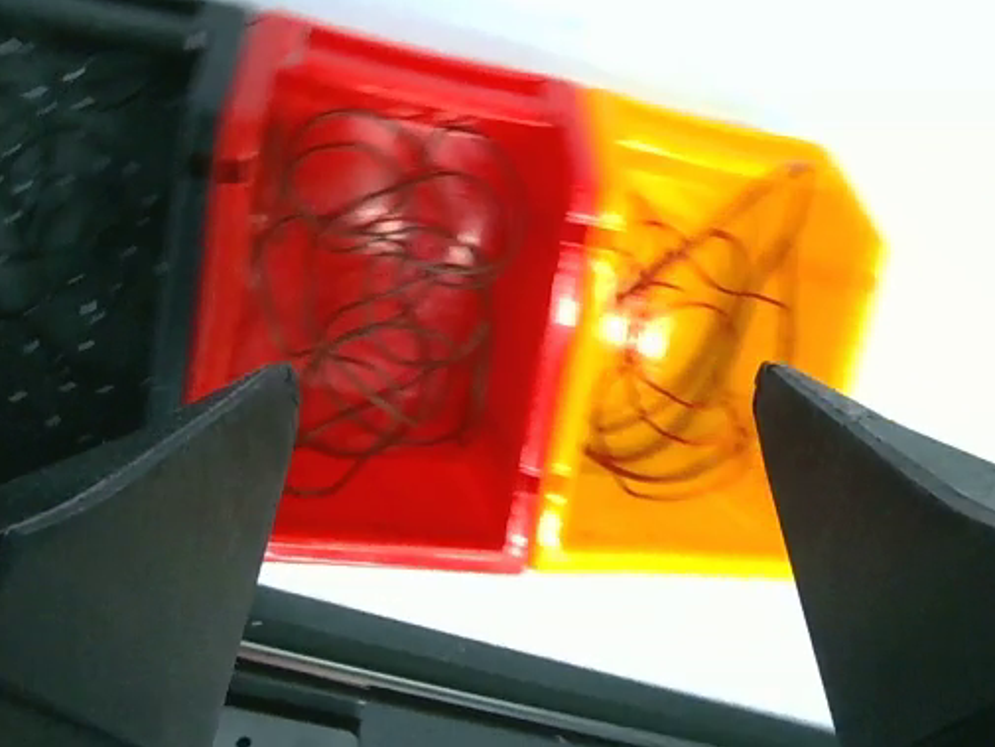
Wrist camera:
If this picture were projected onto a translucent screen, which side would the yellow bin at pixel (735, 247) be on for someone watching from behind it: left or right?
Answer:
left
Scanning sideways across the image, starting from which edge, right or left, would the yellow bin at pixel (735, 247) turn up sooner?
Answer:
right
